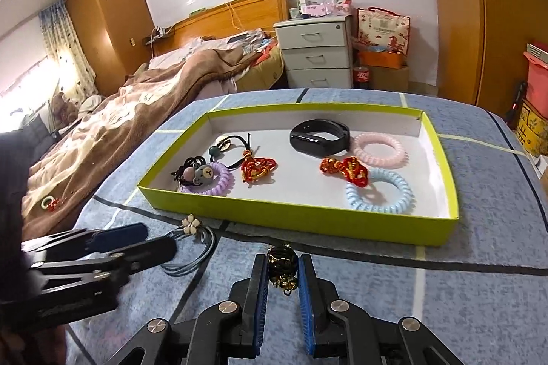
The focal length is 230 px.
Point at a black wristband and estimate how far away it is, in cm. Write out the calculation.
Position in the image: (318, 137)
Edge pixels: (289, 138), (350, 138)
Apparent span = 350 − 289 = 61 px
Real span ≈ 6.1 cm
Distance from the camera = focal length × real span / apparent span = 230 × 6.1 / 61 = 23.0 cm
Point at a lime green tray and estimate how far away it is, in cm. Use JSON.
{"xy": [301, 217], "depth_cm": 15.4}
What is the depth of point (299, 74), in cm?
121.4
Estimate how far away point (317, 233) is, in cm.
16.6
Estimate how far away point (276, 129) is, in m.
0.277
